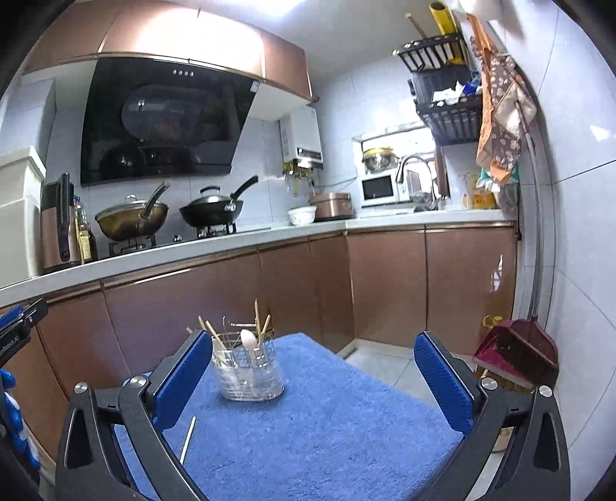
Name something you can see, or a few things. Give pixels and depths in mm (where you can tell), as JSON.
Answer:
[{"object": "clear utensil holder", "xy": [250, 372]}, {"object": "red dustpan", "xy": [518, 355]}, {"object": "loose chopstick", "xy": [188, 439], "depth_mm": 300}]

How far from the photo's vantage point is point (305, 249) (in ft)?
3.524

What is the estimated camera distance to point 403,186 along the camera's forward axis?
152.5 cm

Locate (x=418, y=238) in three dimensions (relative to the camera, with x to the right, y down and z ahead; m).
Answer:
(0.502, -0.114, 1.062)

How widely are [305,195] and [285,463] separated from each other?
6.026 ft

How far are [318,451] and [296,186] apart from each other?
177.8cm

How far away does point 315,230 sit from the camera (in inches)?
43.79

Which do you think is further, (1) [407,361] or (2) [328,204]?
(2) [328,204]

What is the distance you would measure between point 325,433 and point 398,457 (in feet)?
0.445

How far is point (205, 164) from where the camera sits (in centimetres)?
115.8

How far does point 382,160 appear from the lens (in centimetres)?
159.1

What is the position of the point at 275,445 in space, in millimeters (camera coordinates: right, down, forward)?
(-64, 308, 310)

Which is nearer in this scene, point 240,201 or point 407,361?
point 240,201

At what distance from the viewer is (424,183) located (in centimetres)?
144.9

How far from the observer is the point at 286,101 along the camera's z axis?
4.225ft

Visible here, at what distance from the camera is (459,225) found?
92.2cm

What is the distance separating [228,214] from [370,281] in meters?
0.818

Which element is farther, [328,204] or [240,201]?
[328,204]
